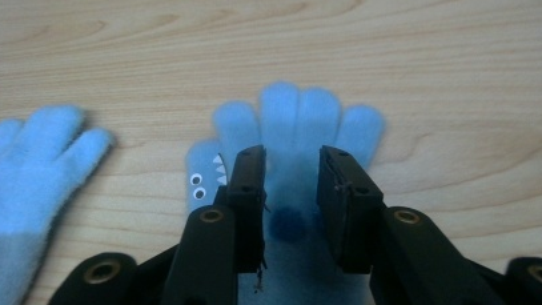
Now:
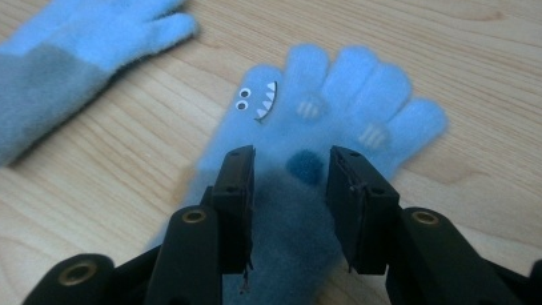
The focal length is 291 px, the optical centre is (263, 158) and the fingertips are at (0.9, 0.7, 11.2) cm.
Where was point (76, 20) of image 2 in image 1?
out of view
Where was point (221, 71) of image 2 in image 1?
[158, 165]
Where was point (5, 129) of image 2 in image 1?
out of view
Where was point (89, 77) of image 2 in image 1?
[24, 249]
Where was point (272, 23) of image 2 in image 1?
[180, 95]
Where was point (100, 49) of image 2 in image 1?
[21, 213]
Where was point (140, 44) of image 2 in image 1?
[62, 184]
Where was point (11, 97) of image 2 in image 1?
out of view
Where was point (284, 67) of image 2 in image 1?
[217, 135]
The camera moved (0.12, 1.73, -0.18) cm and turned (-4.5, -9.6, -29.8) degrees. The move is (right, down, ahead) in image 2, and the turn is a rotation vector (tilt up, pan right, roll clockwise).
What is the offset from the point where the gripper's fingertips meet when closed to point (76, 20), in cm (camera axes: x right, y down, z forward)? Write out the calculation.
Match in image 1: out of view, so can't triangulate
Depth by eye ≈ 14.8 cm
Right of the camera = (x - centre x) * depth / focal length = (76 - 263) * 14.8 / 291 = -9.5 cm
Down from the camera = (y - centre y) * depth / focal length = (20 - 158) * 14.8 / 291 = -7.0 cm
From the fingertips = (right, down, depth) - fingertips = (-9.5, -7.0, 14.8) - (0.9, 0.7, 11.2) = (-10.4, -7.7, 3.6) cm
Between the fingers? no
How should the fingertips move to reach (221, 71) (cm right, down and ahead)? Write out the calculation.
Match in image 1: (158, 165)
Lens distortion: small
With the camera's turn undone = (158, 165) rotated by (4.5, 9.6, 29.8) degrees = (223, 104)
Parallax in y = 104 - 71 = 33 px
Pixels from centre = 104 - 158 = -54 px
Depth = (focal length * move down - pixels from centre * move ahead) / parallax = (291 * 1.73 - (-54) * (-0.18)) / 33 = (503.43 - 9.72) / 33 = 493.71 / 33 = 15.0 cm
Right of the camera = (x - centre x) * depth / focal length = (221 - 263) * 15.0 / 291 = -2.2 cm
Down from the camera = (y - centre y) * depth / focal length = (71 - 158) * 15.0 / 291 = -4.5 cm
From the fingertips = (right, down, depth) - fingertips = (-2.2, -4.5, 15.0) - (0.9, 0.7, 11.2) = (-3.1, -5.2, 3.8) cm
Between the fingers? no
